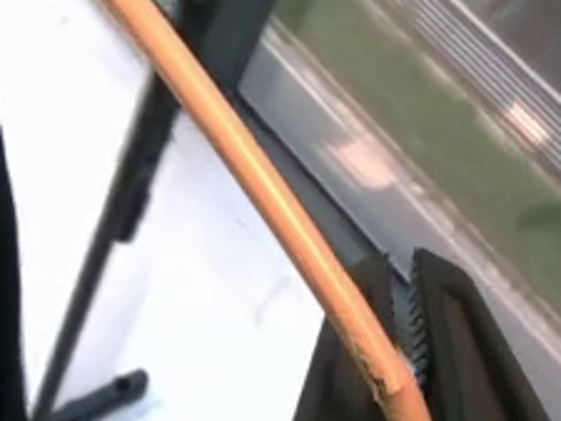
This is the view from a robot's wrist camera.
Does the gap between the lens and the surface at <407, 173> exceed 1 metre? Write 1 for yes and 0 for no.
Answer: 1
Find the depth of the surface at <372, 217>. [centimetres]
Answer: I'd say 169 centimetres.
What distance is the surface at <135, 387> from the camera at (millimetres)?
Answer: Roughly 1345 millimetres from the viewpoint.
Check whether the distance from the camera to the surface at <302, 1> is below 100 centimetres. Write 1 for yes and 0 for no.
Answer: 0
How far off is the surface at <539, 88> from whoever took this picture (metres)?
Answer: Approximately 1.39 metres.
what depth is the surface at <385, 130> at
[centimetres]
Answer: Maybe 163 centimetres.
